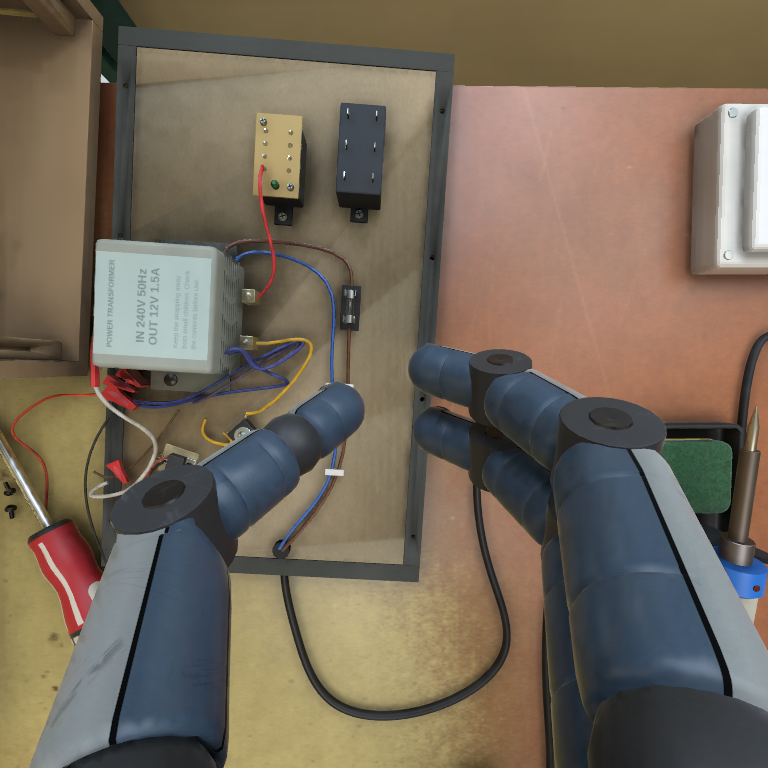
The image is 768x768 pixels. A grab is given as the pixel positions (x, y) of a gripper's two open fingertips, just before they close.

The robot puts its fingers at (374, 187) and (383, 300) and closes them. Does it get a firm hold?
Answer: No

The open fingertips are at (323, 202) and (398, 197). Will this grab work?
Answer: Yes

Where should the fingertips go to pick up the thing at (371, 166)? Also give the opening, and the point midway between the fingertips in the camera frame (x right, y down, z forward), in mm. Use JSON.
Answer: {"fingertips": [[320, 168], [400, 171]], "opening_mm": 49, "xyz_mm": [-14, -130, 232]}

